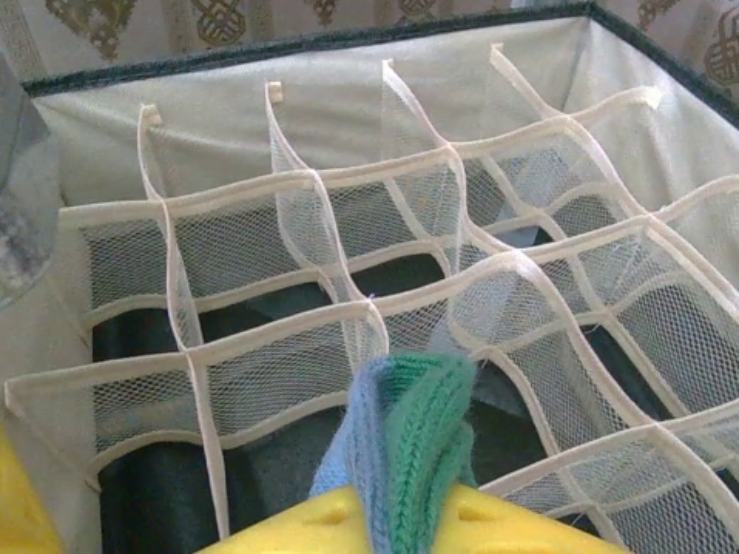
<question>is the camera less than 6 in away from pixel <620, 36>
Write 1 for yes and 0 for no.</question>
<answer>0</answer>
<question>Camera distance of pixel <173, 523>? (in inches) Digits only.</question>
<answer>9.4</answer>
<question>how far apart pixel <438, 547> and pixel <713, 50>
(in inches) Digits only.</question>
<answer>16.0</answer>
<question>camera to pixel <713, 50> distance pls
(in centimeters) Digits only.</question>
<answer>37.1</answer>
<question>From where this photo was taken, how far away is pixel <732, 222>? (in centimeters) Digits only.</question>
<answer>27.7</answer>
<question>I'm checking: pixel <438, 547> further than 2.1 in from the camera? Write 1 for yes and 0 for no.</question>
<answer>1</answer>
